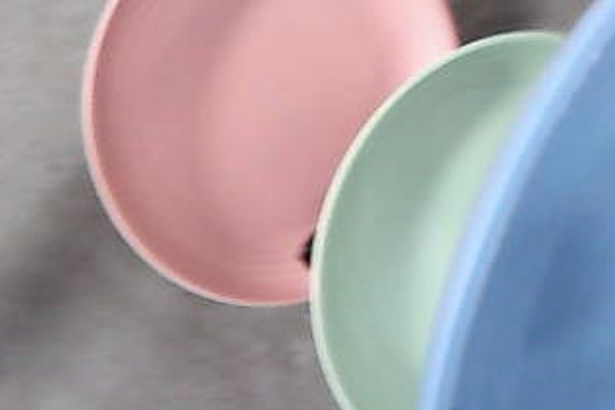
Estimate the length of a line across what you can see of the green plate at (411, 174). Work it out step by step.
Real size ≈ 15.1 cm
Opposite edges: (334, 396), (473, 43)
Size in pixels = √((473 − 334)² + (396 − 43)²) = 379 px
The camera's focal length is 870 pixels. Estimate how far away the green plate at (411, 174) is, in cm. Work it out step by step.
Depth = focal length × real size ÷ size in pixels = 870 × 15.1 ÷ 379 = 34.7 cm
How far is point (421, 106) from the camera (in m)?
0.351
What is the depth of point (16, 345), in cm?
51.9
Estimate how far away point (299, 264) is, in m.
0.453
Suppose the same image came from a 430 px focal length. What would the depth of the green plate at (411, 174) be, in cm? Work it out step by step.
Depth = focal length × real size ÷ size in pixels = 430 × 15.1 ÷ 379 = 17.1 cm
